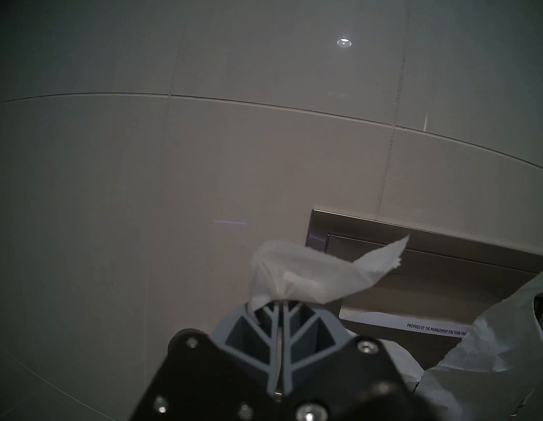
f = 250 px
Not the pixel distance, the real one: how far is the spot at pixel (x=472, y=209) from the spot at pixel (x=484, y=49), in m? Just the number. 0.223
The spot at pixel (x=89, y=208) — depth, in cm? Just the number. 36.5
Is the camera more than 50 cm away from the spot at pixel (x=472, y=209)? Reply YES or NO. NO
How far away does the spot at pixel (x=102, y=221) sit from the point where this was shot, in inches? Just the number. 14.3
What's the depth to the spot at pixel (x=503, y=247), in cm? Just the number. 27.6
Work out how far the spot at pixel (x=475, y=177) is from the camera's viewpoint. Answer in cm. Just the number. 28.4
